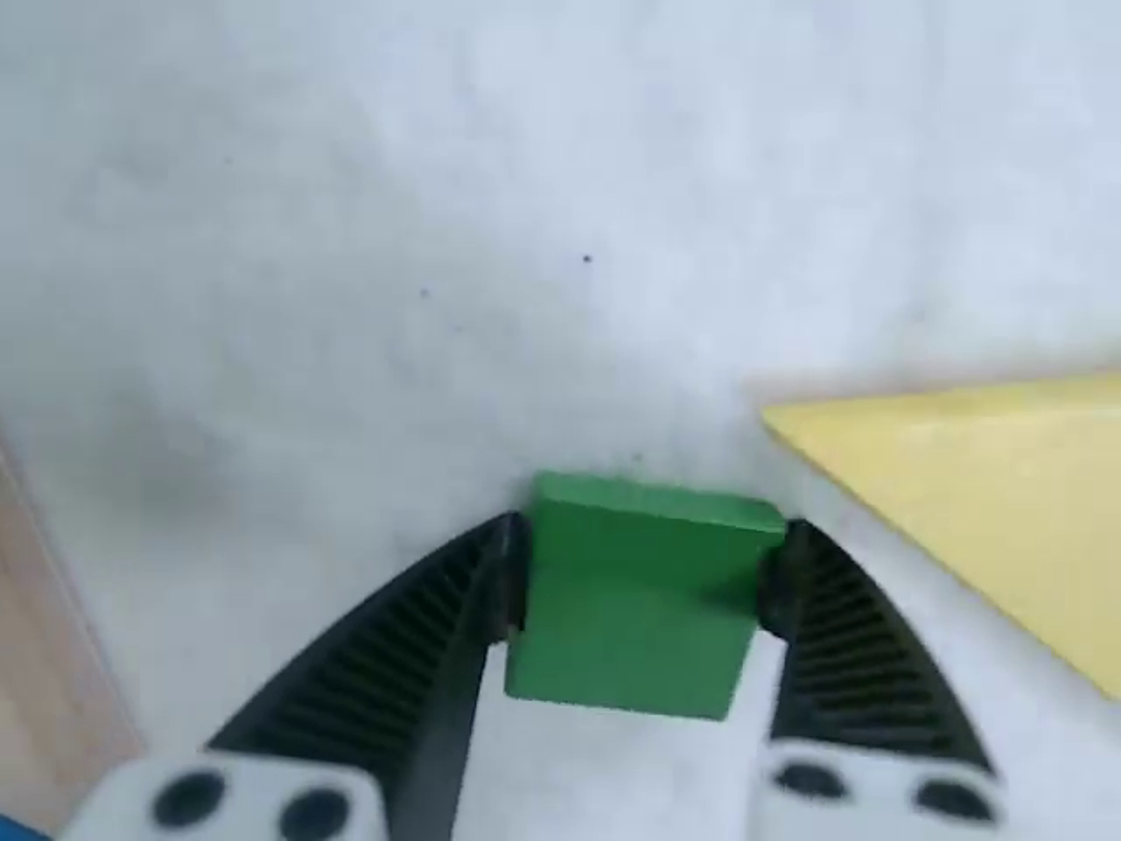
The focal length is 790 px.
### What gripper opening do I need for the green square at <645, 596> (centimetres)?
3.3 cm

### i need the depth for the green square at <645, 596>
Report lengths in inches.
4.5 in

